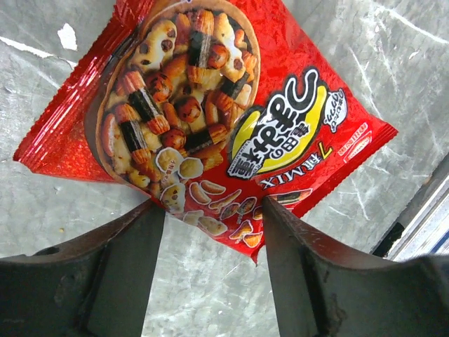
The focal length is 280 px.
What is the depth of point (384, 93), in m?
0.162
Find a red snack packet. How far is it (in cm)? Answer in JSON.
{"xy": [197, 108], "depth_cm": 9.8}
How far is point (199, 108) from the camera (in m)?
0.098
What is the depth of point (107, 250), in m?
0.078
